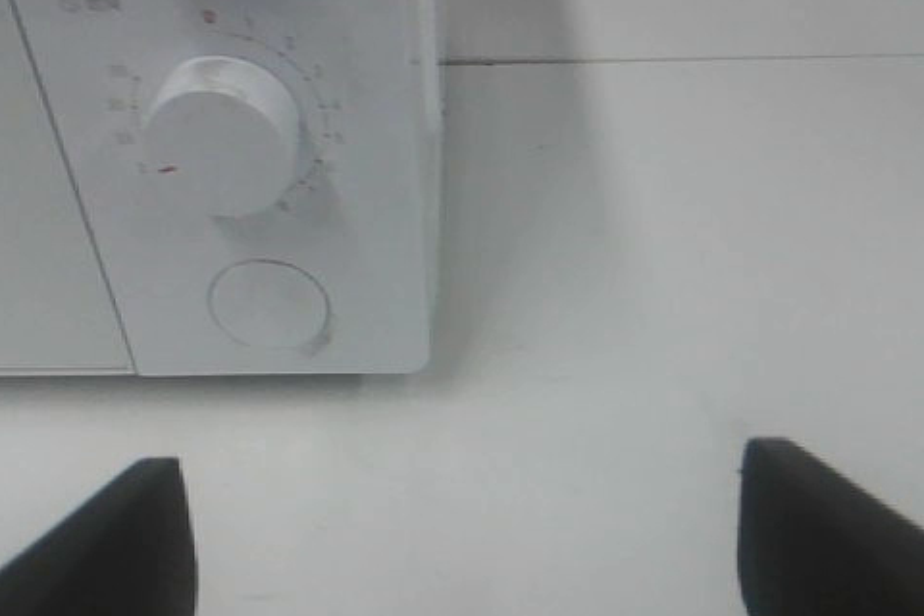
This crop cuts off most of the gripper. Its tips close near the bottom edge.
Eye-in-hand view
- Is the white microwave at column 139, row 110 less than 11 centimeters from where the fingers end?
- nope
